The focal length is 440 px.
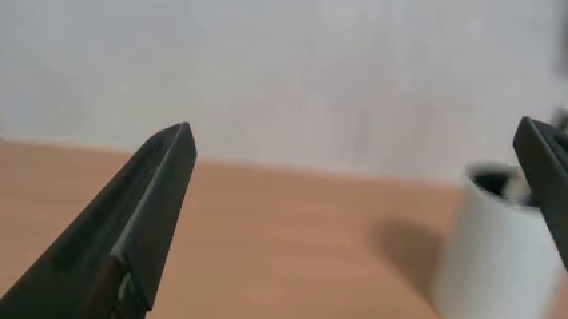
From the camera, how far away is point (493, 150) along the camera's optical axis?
97.5 centimetres

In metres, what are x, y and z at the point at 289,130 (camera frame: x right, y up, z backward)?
(0.013, 0.066, -0.958)

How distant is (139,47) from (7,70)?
269 mm

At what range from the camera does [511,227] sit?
1.505 feet

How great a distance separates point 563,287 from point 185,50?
0.795 m

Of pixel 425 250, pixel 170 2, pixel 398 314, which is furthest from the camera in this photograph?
pixel 170 2

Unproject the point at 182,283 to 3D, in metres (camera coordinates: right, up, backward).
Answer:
(-0.128, -0.158, -0.571)

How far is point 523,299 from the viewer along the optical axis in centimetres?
47.9

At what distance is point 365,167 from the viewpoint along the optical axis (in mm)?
995

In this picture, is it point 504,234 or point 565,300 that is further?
point 565,300

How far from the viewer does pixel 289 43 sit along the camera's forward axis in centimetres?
88.4

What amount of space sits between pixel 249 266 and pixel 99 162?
0.434 meters

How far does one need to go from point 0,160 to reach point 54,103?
157mm

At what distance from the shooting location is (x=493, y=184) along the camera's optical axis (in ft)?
1.742

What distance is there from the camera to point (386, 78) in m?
0.911

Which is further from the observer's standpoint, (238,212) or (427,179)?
(427,179)

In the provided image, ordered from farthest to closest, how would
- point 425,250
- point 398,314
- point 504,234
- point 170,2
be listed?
1. point 170,2
2. point 425,250
3. point 398,314
4. point 504,234

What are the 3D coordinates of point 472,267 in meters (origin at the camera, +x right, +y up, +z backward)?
(0.225, -0.129, -0.504)

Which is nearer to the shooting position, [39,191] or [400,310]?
[400,310]

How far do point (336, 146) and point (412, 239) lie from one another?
31.4 cm

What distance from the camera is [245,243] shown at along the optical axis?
2.189ft

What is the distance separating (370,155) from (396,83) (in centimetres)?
17.3

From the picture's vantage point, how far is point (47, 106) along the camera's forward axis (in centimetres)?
94.1
